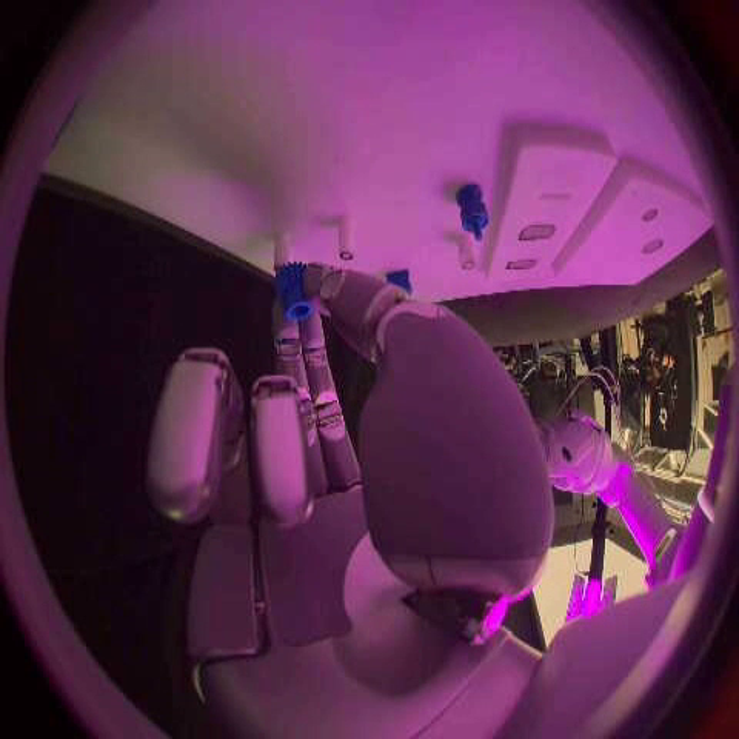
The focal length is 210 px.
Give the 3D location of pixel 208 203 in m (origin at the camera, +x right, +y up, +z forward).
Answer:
(-0.077, 0.066, 0.072)

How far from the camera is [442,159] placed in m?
0.066

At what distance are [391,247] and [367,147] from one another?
0.219 feet

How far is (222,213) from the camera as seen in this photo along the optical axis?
8.1 centimetres

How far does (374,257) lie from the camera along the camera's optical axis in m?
0.138

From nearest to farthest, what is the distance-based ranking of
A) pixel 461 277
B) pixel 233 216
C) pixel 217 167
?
pixel 217 167 < pixel 233 216 < pixel 461 277

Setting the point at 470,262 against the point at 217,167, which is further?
the point at 470,262

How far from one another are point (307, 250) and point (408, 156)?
80 millimetres

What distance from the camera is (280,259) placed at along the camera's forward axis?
0.104 metres

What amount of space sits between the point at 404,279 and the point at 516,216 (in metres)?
0.089

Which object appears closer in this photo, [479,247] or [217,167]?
[217,167]

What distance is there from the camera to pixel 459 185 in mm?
77

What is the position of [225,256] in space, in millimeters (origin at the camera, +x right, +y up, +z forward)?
(-94, 61, 113)

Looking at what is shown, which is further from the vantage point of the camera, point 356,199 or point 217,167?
point 356,199

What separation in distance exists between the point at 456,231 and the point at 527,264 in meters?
0.067

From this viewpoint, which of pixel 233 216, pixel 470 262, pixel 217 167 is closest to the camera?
pixel 217 167

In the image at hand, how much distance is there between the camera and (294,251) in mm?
123

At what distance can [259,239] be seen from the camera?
10.7 centimetres

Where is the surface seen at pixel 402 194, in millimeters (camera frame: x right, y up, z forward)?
(19, 68, 86)

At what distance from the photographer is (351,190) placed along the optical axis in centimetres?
8.3

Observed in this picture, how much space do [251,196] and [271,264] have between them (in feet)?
0.188

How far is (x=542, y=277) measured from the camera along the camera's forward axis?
14.1 centimetres

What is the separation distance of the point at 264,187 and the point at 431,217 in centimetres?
8.8
